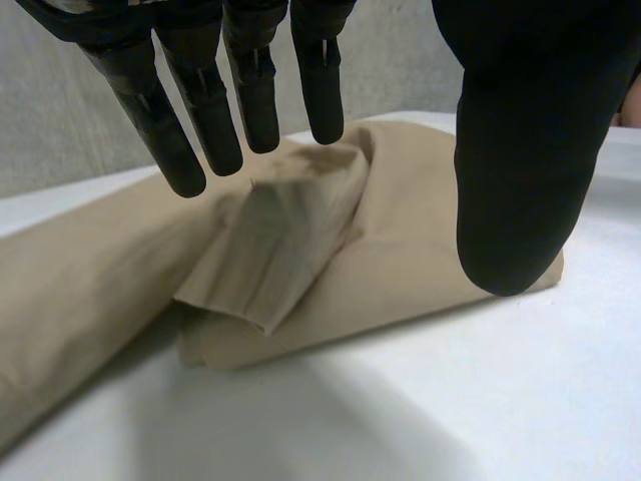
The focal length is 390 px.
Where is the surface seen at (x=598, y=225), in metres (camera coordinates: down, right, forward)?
(-0.018, 0.277, 0.390)

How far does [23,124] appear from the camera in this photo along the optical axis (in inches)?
21.52

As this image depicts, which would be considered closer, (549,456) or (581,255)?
(549,456)

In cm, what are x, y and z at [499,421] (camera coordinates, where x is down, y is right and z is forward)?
(9.7, 9.7, 21.4)

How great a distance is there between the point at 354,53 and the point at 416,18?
0.609 feet

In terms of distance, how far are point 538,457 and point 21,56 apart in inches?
27.79

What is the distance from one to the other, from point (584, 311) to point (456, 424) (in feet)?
0.504

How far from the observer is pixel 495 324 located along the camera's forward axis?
11.13 inches

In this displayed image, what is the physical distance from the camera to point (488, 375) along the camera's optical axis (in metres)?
0.243

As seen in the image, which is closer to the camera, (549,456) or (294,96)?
(549,456)

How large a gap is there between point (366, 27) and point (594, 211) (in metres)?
0.593

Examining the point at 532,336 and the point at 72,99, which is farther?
the point at 72,99

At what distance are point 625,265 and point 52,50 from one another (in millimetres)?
722

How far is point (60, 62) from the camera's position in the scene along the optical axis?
548mm

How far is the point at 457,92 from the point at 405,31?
235 millimetres

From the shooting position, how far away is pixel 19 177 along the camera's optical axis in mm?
563

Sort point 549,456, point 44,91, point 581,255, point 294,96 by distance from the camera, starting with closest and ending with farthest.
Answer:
1. point 549,456
2. point 581,255
3. point 44,91
4. point 294,96

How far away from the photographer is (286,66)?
0.733 meters

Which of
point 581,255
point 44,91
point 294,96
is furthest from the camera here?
point 294,96

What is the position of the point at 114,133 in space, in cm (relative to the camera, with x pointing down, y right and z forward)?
(-17.3, -32.4, 61.2)

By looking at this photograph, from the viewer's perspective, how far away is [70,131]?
580 mm

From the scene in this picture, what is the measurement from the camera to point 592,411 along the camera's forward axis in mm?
216

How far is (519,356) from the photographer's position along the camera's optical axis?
0.256 metres
